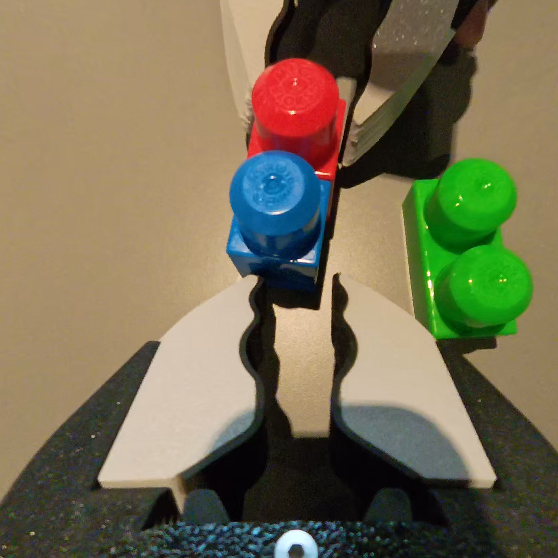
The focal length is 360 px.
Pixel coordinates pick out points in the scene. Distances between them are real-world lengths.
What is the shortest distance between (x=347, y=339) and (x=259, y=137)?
2.87 inches

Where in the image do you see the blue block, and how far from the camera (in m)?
(276, 226), 0.104 m

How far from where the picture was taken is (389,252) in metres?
0.156

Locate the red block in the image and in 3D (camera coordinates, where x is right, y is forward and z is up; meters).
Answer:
(296, 119), at (0.006, 0.112, 0.046)

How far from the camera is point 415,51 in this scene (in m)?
0.125

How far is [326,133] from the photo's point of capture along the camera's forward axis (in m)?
0.118

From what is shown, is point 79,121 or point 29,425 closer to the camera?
point 29,425

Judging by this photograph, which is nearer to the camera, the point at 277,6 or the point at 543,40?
the point at 277,6

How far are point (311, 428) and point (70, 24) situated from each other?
231mm

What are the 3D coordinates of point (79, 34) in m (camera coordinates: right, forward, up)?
(-0.098, 0.200, 0.121)

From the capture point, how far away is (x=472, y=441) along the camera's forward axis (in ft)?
0.214

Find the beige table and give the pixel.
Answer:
[34, 161]

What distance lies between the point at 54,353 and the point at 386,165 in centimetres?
16.8

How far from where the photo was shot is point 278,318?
0.153m

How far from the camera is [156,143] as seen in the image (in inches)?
7.09

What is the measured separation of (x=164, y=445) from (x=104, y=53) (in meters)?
0.202

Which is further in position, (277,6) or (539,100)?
(539,100)

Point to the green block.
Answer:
[465, 249]

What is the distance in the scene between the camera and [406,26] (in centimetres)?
12.2

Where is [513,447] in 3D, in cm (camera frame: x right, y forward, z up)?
(4.6, 6.4, -3.3)

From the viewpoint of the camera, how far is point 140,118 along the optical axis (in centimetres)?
18.4
